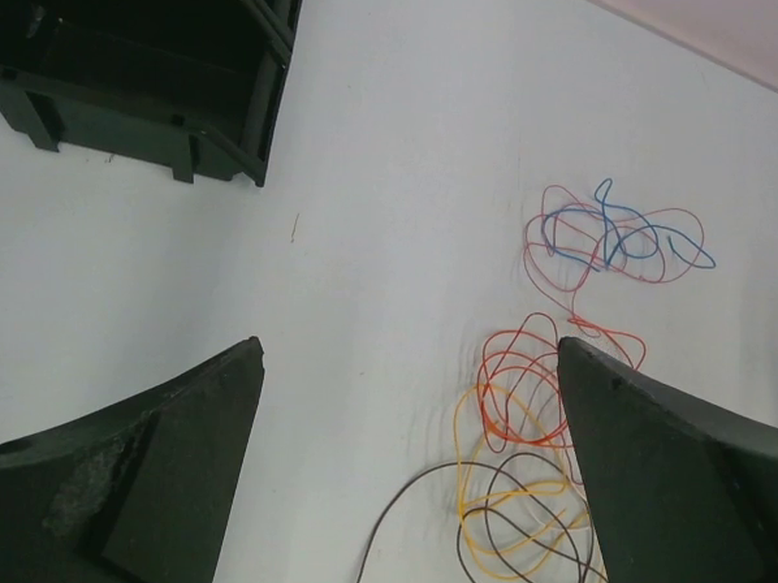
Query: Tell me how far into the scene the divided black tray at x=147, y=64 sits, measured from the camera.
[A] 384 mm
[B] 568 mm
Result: A
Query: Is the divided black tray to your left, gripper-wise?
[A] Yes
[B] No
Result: A
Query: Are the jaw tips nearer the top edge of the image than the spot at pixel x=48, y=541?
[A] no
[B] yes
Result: B
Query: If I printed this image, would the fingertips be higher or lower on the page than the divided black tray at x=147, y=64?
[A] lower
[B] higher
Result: A
